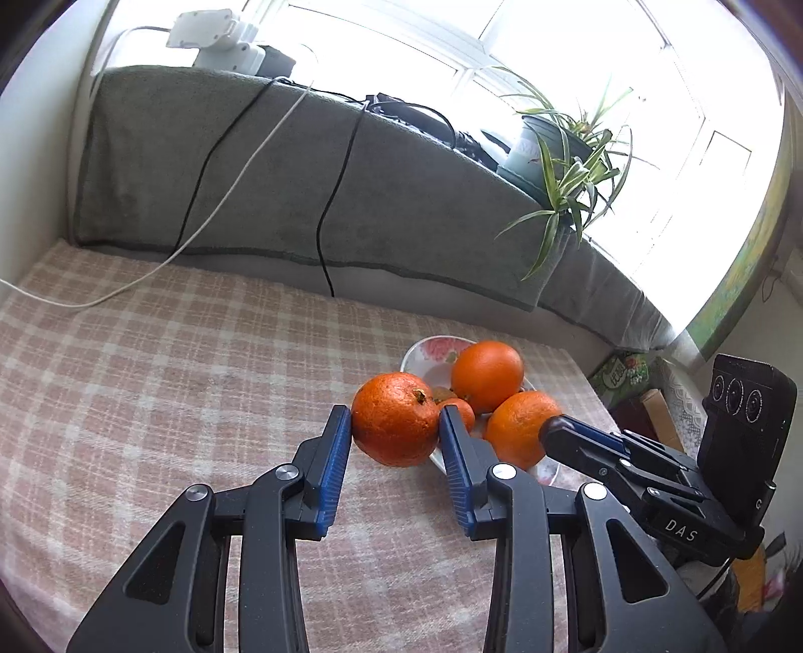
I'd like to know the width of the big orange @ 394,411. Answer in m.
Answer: To fit around the big orange @ 394,411, the fingers should spread 0.033 m.
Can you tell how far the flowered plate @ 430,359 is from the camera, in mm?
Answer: Seen from the camera, the flowered plate @ 430,359 lies at a depth of 288 mm.
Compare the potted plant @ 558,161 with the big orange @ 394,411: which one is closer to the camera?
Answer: For the potted plant @ 558,161 versus the big orange @ 394,411, closer to the camera is the big orange.
